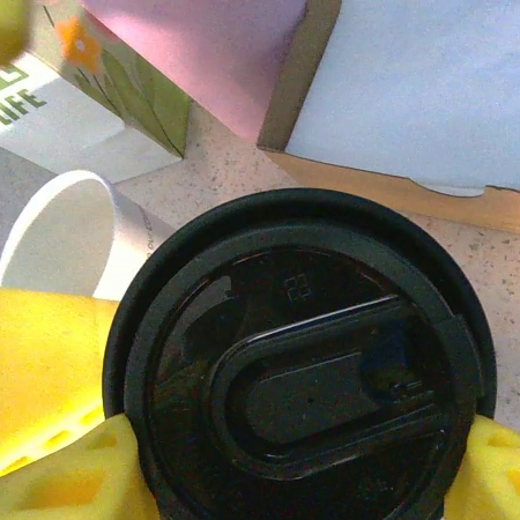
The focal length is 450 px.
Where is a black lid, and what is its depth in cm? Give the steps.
Pixel: (301, 357)
Edges: (104, 371), (495, 371)
Size in pixels = 495 - 104 = 391 px
Real size ≈ 7.9 cm
Depth = focal length × real size / size in pixels = 450 × 7.9 / 391 = 9.1 cm
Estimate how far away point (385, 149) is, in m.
0.226
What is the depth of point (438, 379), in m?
0.087
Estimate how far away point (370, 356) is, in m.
0.088
